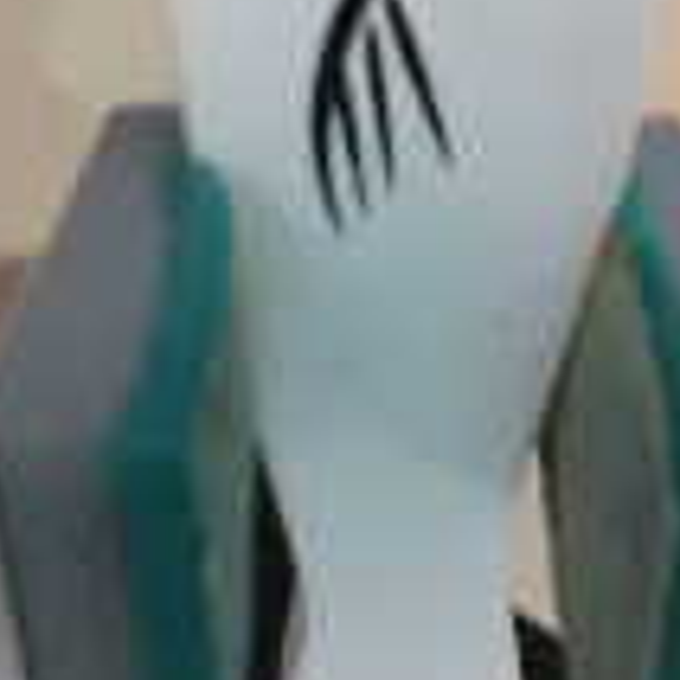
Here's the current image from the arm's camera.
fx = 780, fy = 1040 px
What's the as-the-crow-flies distance from the point at (28,118) to the point at (131,3) (millimeters)? Write numbers in words.
thirty-seven millimetres
What is the depth value of the point at (28,28) (millimeters)? Write numbers in words.
two hundred ten millimetres
Depth of the point at (99,41) from the viewer (millimeters)? Write numbers in words.
two hundred thirteen millimetres
